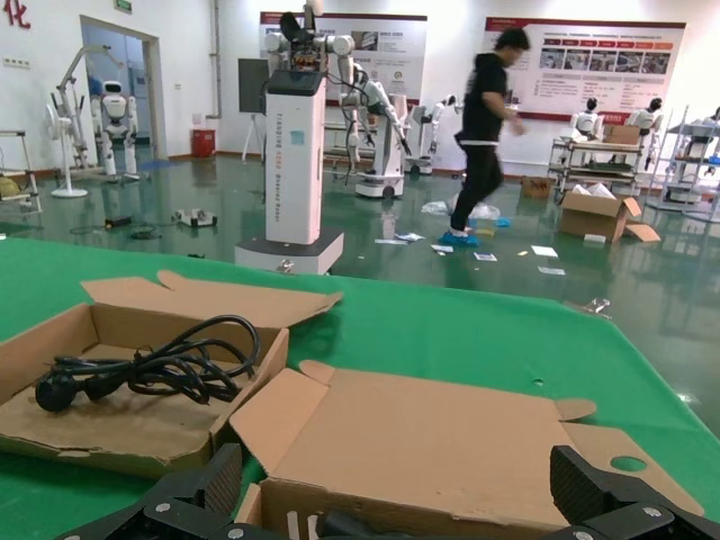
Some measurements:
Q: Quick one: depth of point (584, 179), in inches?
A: 214.9 in
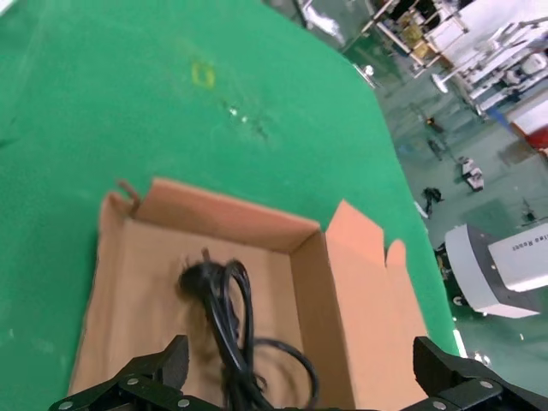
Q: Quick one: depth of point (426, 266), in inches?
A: 21.3 in
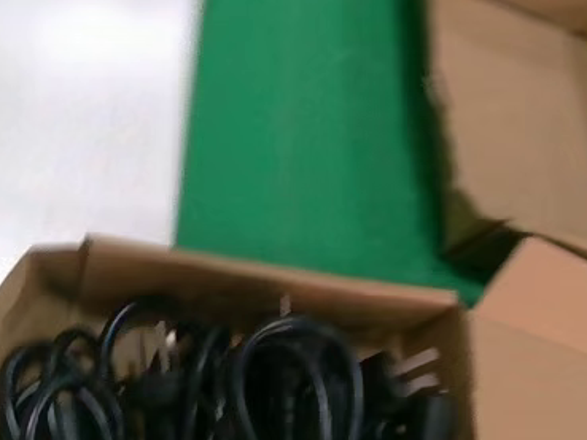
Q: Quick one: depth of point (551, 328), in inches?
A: 13.4 in
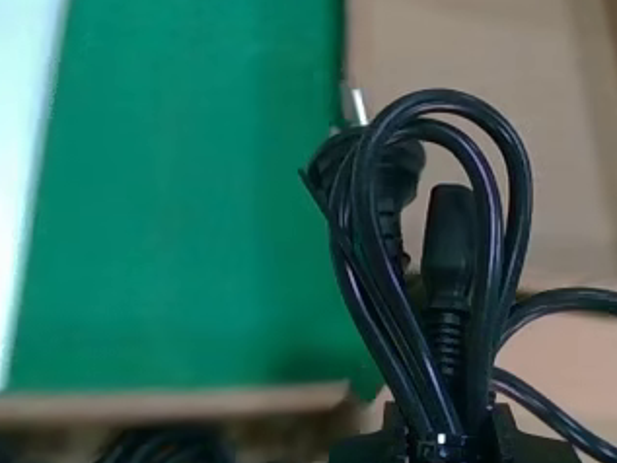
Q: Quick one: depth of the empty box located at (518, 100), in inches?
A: 17.6 in
